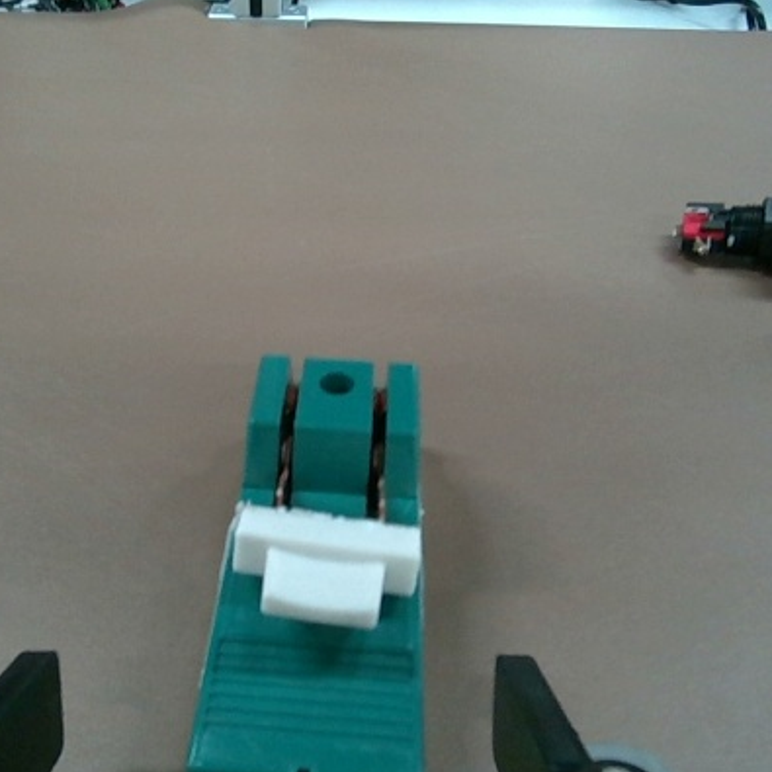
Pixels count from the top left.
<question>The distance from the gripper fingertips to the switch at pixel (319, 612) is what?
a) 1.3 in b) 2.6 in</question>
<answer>a</answer>
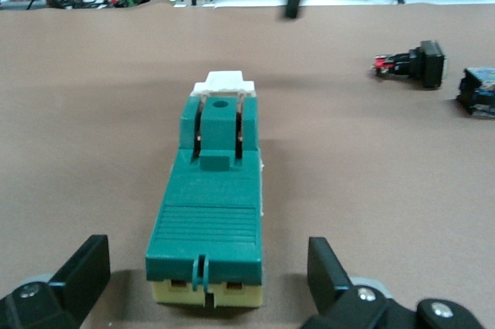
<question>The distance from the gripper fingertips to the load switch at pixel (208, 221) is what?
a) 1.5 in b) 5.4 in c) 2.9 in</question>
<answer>a</answer>
